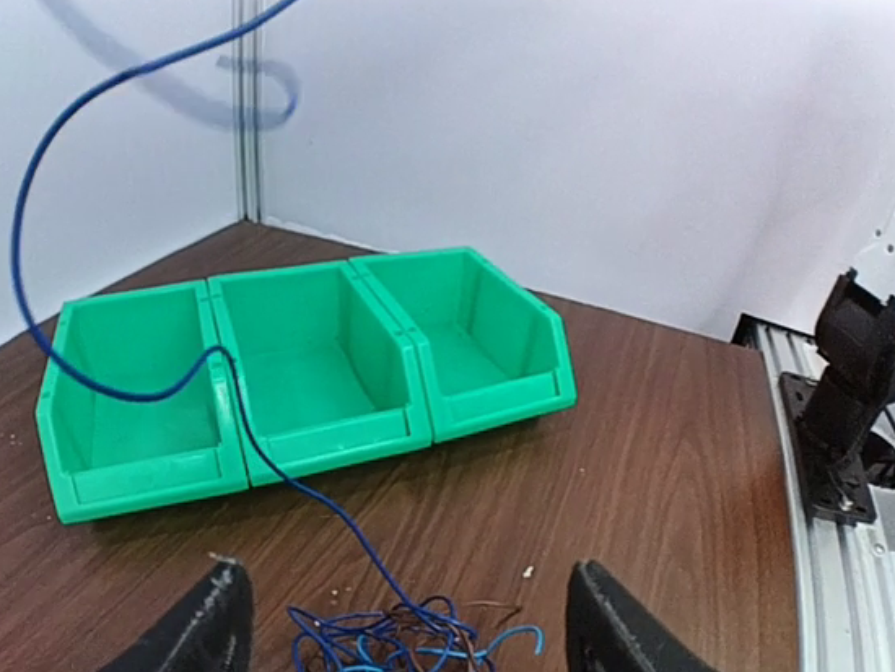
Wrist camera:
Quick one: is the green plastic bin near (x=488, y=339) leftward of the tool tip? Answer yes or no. no
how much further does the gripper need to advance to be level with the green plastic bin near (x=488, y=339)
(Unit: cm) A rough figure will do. approx. 36cm
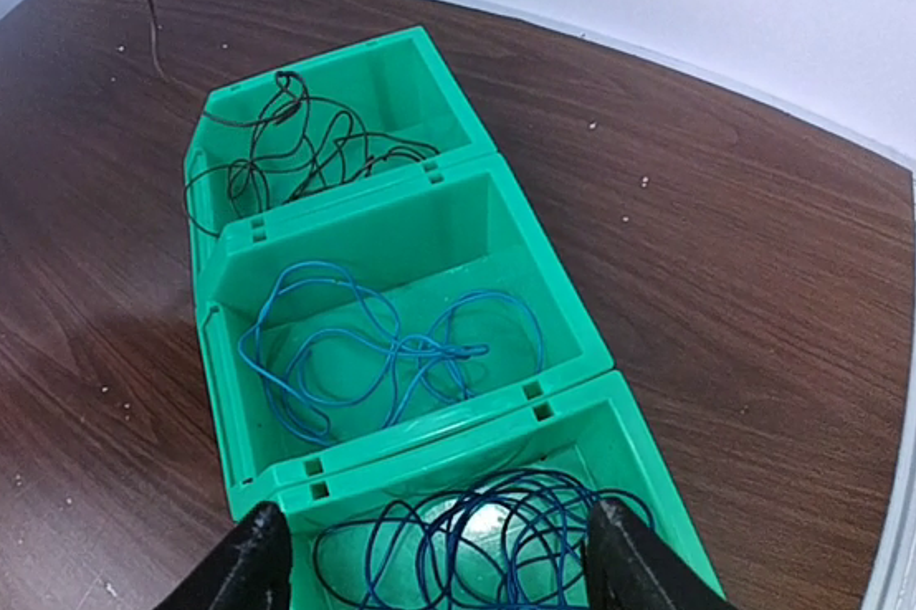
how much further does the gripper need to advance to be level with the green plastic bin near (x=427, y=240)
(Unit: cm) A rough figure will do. approx. 21cm
